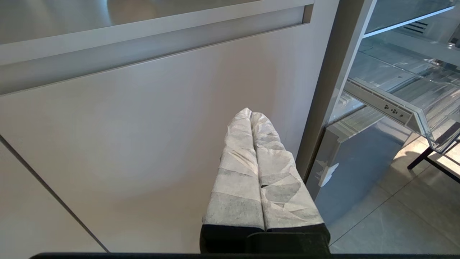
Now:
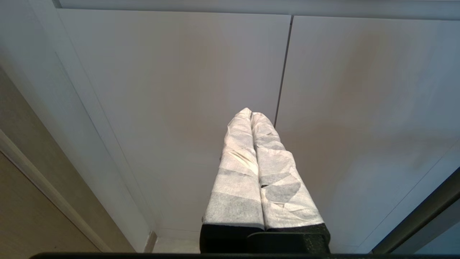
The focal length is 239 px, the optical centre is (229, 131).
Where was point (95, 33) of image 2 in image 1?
out of view
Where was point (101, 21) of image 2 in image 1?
out of view
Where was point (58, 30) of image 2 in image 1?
out of view
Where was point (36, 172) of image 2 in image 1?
out of view
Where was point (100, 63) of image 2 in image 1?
out of view
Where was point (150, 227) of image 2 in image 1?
out of view
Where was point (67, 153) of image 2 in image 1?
out of view
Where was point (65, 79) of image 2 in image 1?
out of view
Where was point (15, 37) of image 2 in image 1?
out of view
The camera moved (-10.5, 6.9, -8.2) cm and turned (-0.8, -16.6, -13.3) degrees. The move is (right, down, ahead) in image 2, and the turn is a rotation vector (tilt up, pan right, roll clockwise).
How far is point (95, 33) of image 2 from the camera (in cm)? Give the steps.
In image 1: out of view, so can't triangulate
Estimated depth ≈ 45.8 cm
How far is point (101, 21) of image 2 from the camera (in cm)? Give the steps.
In image 1: out of view, so can't triangulate
Estimated depth ≈ 44.0 cm
